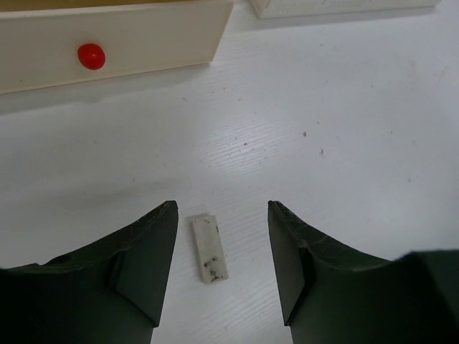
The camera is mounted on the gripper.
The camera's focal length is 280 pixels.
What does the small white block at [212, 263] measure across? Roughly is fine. 19 millimeters
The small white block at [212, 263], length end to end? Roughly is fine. 54 millimeters
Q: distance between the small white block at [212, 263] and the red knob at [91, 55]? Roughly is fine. 186 millimeters
